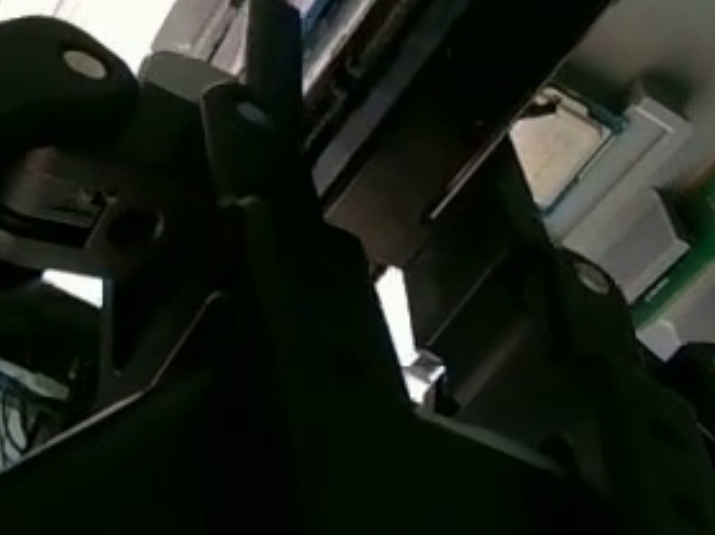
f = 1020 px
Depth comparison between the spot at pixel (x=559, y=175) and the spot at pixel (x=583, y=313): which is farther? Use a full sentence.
Depth comparison of the spot at pixel (x=559, y=175) and the spot at pixel (x=583, y=313): the farther is the spot at pixel (x=559, y=175).
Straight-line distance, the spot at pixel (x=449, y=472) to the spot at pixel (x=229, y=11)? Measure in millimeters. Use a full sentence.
The spot at pixel (x=449, y=472) and the spot at pixel (x=229, y=11) sit about 210mm from each other.
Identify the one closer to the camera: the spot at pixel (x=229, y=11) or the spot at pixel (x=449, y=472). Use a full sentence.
Of the two, the spot at pixel (x=229, y=11) and the spot at pixel (x=449, y=472), the one nearest the camera is the spot at pixel (x=449, y=472).
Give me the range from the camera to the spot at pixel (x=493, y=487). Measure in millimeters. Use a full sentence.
From the viewpoint of this photo, the spot at pixel (x=493, y=487) is 83mm away.
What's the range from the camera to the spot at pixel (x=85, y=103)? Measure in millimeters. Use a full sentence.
Judging by eye, the spot at pixel (x=85, y=103) is 102mm from the camera.
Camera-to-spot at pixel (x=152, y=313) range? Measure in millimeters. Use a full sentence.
Along the camera's viewing axis, the spot at pixel (x=152, y=313) is 110mm out.
